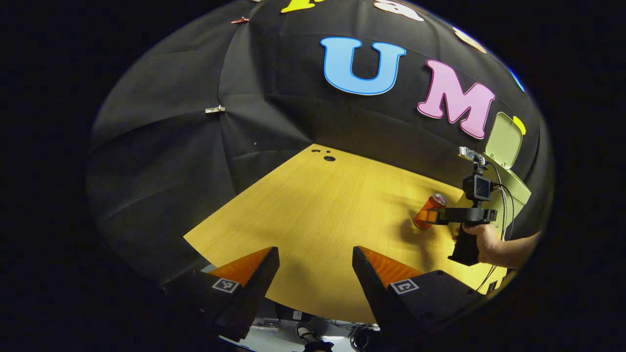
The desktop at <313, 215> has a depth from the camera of 15.5in.
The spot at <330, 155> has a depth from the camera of 29.4in.
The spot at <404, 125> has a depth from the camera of 20.8in.
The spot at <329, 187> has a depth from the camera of 20.3in.
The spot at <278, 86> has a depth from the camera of 24.3in.
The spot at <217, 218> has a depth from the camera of 12.9in.
